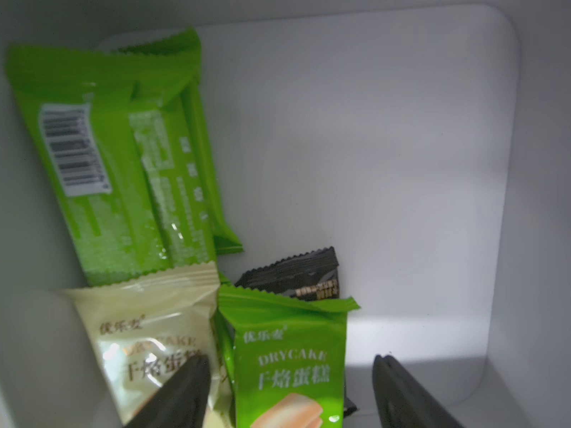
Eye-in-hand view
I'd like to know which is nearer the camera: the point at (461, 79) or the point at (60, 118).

The point at (60, 118).

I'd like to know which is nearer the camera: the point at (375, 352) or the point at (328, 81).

The point at (328, 81).

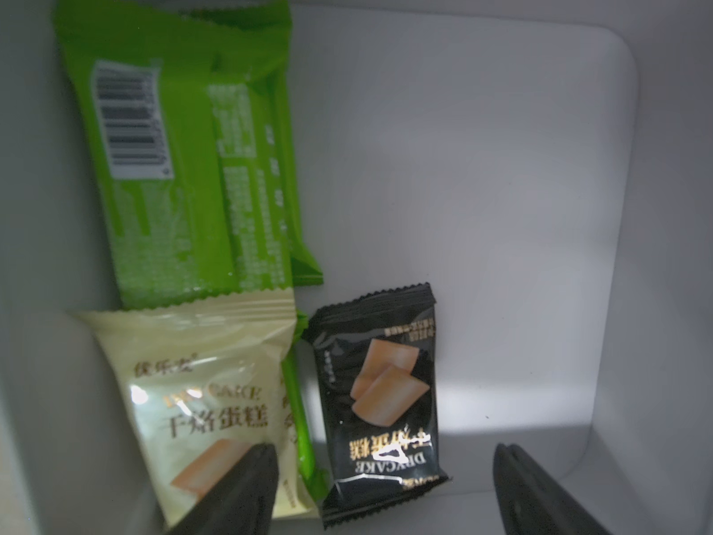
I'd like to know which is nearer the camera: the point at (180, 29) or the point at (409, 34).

The point at (180, 29).

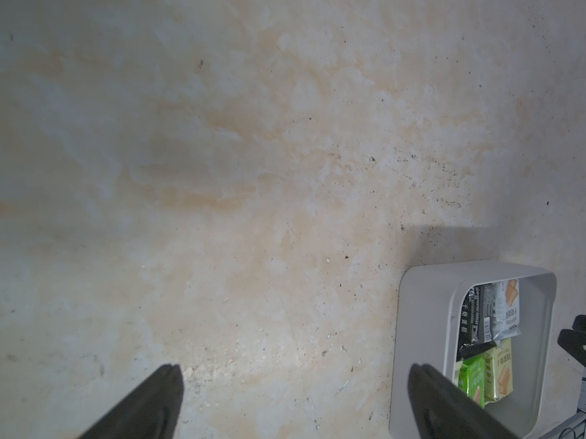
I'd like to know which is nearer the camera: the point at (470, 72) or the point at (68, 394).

The point at (68, 394).

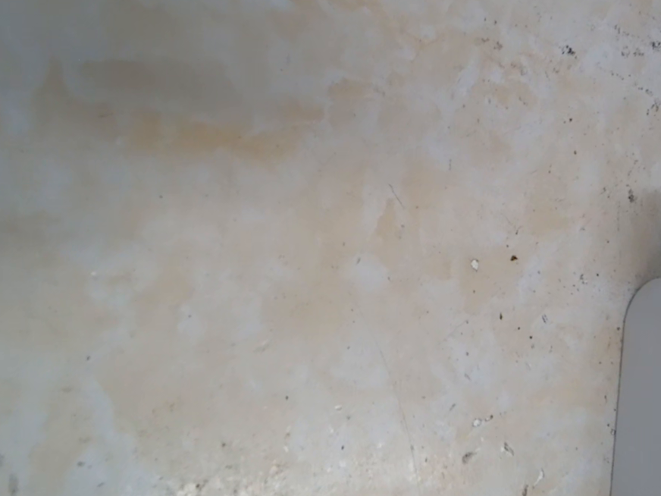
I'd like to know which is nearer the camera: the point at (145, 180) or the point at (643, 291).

The point at (145, 180).

